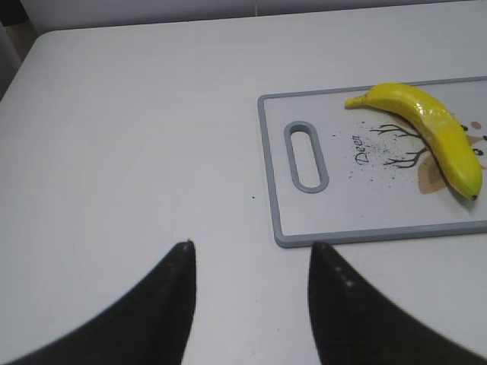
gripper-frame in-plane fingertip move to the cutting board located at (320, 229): right by 7.2 centimetres, down by 11.4 centimetres
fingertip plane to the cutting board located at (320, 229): 23.2 centimetres
